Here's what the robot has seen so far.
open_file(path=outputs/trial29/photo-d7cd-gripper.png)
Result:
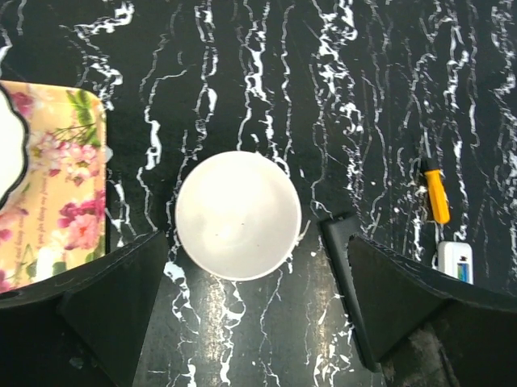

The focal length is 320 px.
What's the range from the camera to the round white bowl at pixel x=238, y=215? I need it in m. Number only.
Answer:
0.328
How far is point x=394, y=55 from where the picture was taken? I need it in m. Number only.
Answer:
0.450
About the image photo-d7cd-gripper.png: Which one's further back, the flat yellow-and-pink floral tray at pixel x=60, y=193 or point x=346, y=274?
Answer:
point x=346, y=274
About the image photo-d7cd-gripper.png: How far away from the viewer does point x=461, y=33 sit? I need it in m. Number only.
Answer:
0.505
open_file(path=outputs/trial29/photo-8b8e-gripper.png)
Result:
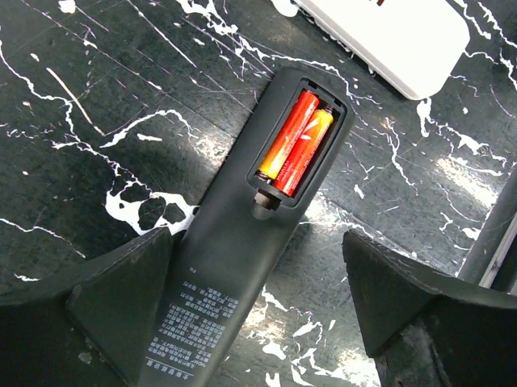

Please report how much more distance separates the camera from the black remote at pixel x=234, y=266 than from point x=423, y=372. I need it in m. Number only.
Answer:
0.067
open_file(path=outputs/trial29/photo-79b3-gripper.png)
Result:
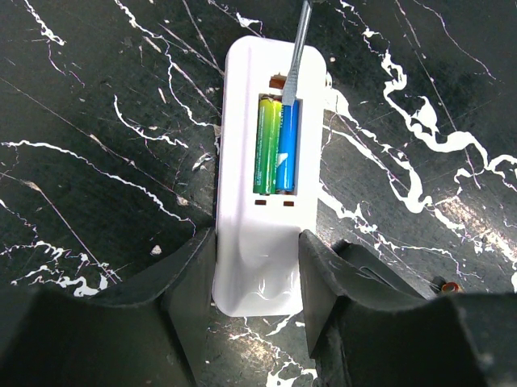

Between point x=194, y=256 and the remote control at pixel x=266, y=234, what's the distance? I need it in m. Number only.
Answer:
0.049
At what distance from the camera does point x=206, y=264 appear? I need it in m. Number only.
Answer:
0.123
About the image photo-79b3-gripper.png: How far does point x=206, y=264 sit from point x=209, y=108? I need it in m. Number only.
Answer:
0.078
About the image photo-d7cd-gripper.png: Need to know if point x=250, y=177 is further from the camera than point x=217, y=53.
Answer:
No.
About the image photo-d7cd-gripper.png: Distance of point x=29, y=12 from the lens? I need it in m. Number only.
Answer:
0.301
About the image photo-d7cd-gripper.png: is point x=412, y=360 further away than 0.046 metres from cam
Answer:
Yes.
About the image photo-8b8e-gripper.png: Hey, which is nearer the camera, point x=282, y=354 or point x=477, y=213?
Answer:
point x=282, y=354
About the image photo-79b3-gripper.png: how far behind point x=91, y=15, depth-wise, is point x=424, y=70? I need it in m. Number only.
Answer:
0.045
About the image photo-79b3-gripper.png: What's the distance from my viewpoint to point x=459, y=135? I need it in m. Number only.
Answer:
0.195
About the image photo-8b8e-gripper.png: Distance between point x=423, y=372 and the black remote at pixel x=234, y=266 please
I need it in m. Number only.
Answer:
0.085
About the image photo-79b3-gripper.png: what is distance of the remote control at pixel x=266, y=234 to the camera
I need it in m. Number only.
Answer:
0.146
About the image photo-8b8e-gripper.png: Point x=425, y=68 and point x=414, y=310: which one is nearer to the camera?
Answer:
point x=414, y=310
